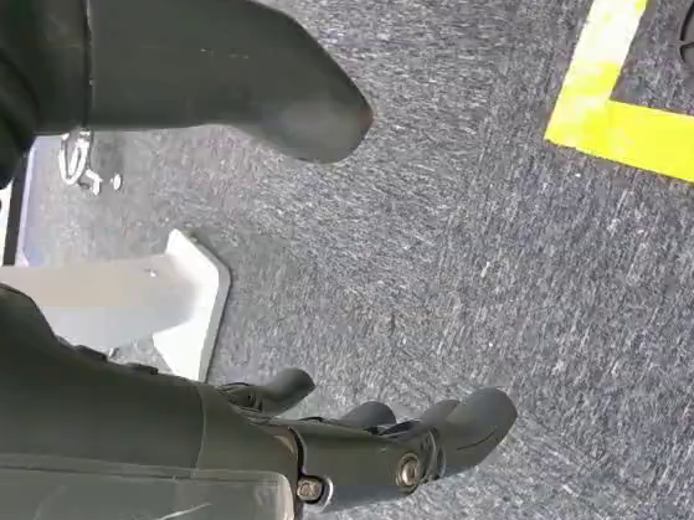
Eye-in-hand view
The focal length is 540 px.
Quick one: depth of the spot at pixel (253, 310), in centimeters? 110.5 cm.
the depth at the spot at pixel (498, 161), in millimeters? 691 mm.
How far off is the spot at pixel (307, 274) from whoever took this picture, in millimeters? 978 mm.
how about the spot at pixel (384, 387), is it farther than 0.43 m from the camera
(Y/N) Y.
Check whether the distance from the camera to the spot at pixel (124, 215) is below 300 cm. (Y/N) Y.
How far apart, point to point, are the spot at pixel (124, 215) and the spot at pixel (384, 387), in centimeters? 111.5 cm.
